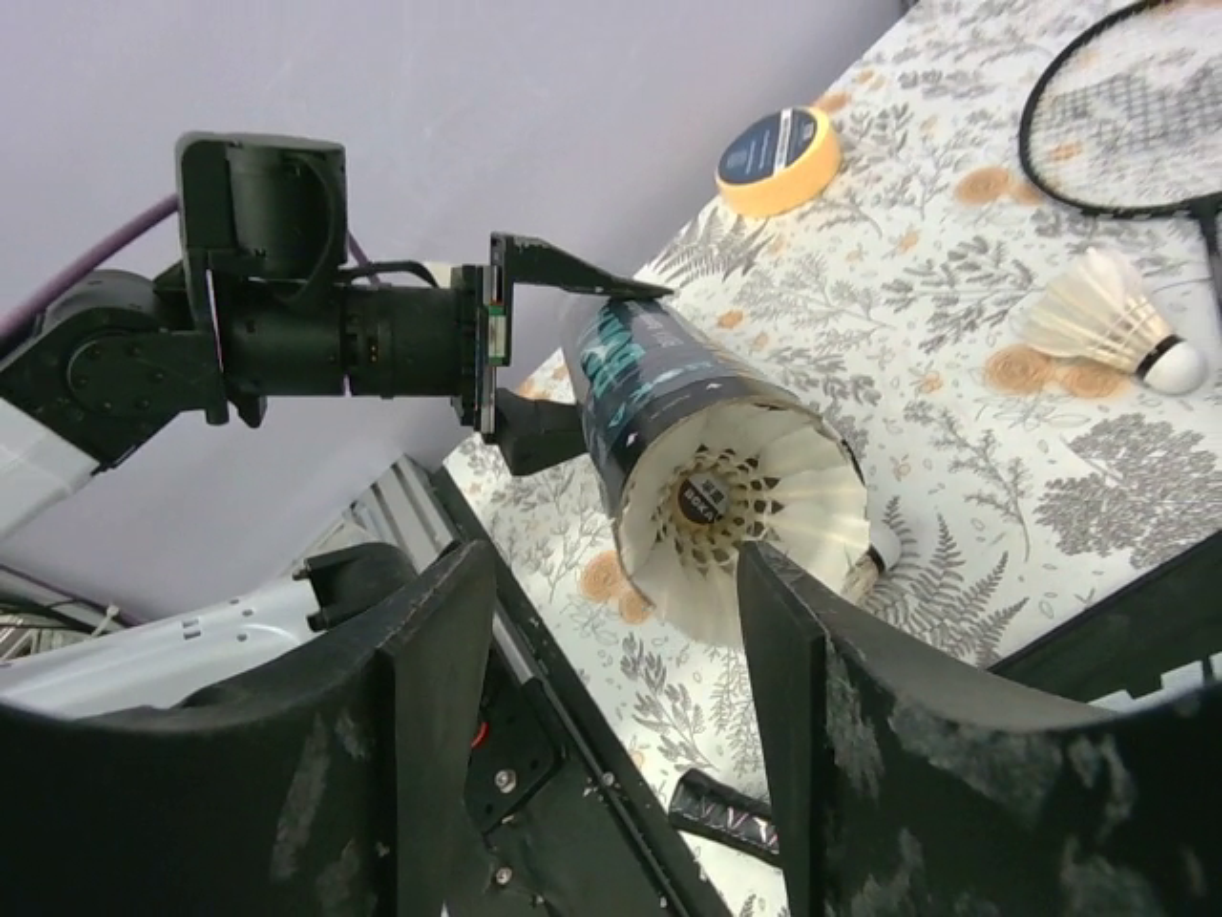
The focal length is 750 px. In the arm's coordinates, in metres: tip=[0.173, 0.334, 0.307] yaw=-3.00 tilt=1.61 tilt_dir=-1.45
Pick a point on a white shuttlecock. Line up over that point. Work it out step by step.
White shuttlecock: at (1096, 314)
Going straight down, the gripper lands at: (960, 885)
Error right in the image ≈ 0.159 m
Error up in the image ≈ 0.245 m
Image right, in the arm's axes = (cos(yaw), sin(yaw)) = (cos(-3.00), sin(-3.00)) = (-0.990, -0.141)
Image up, in the arm's axes = (-sin(yaw), cos(yaw)) = (0.141, -0.990)
Move = error right × image right + error up × image up = 0.159 × (-0.990, -0.141) + 0.245 × (0.141, -0.990) = (-0.123, -0.265) m
New position = tip + move = (0.173, 0.334) + (-0.123, -0.265) = (0.050, 0.069) m
Length of the move = √((-0.123)² + (-0.265)²) = 0.292 m
Lined up to begin with (within 0.02 m)? 0.292 ≥ 0.02, so no
